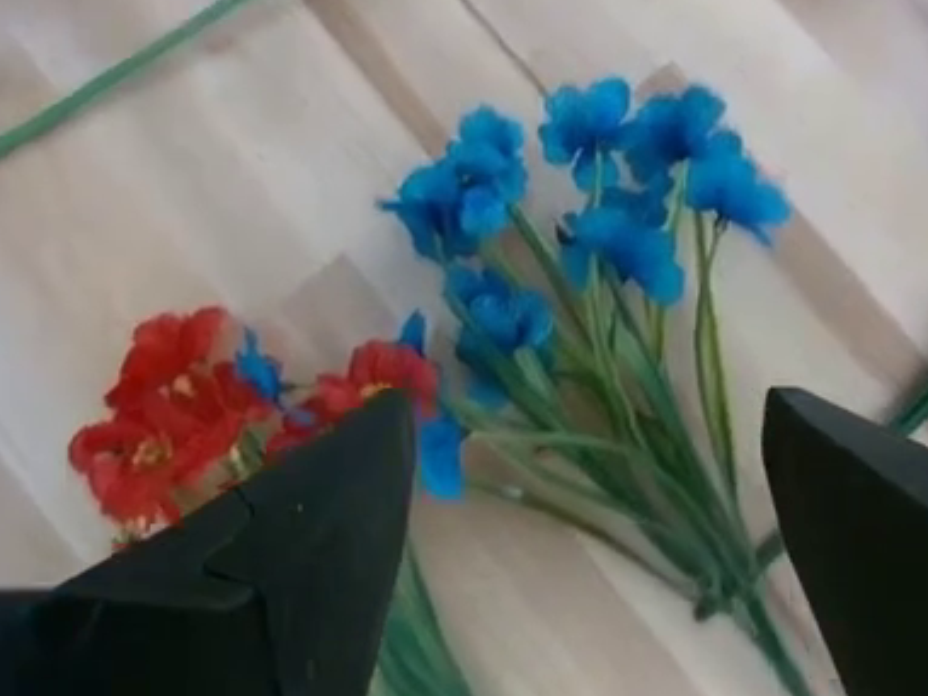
From the camera's view, to catch the blue spray near (623, 246) before it topples sideways into the red spray near (199, 398), put the support on its left or right side?
Answer:
Left.
With a dark bar growing down from the image's top, would the red spray near (199, 398) stay uncovered longer than the blue spray near (623, 246)?
Answer:
Yes.
From the camera's own point of view, is the red spray near (199, 398) toward its left or right?
Answer:
Left.
